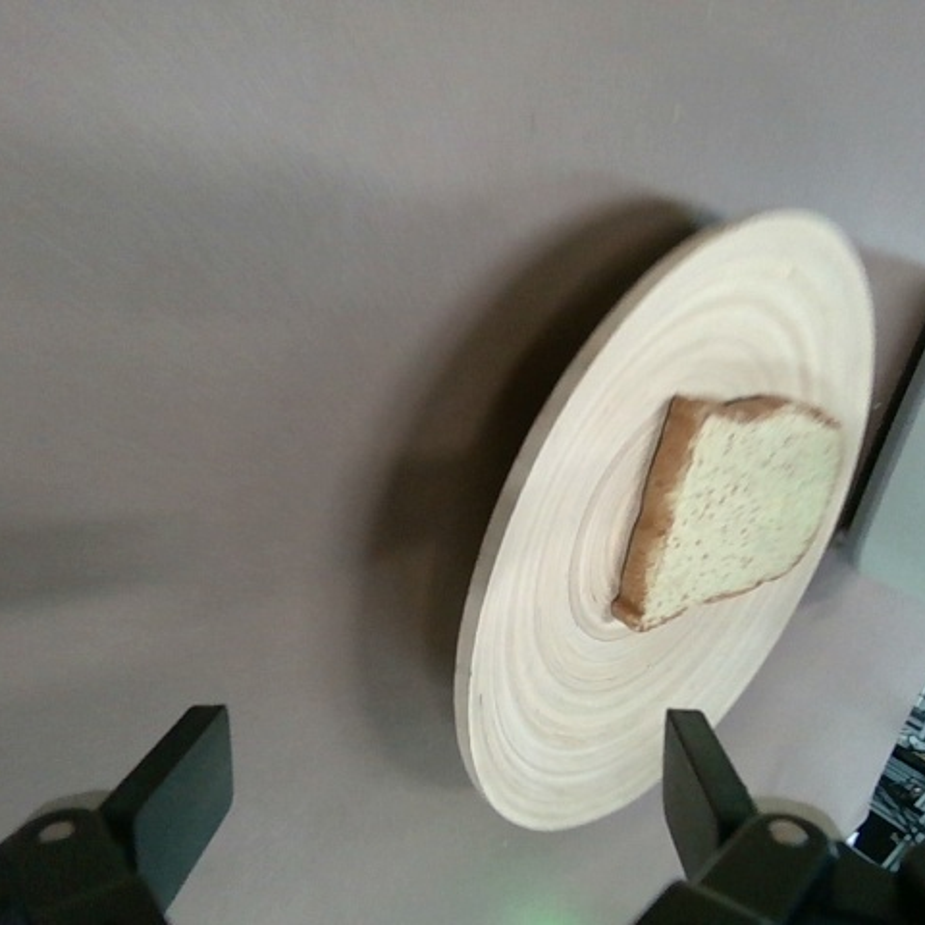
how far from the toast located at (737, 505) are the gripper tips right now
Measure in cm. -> 25.1
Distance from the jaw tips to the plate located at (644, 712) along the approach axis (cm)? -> 23.5
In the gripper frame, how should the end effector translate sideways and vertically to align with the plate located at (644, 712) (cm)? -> right: 9.2; down: 9.0
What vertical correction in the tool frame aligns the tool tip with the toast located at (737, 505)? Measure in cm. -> up: 2.6
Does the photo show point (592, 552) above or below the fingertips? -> above
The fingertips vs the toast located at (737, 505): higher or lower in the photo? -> lower
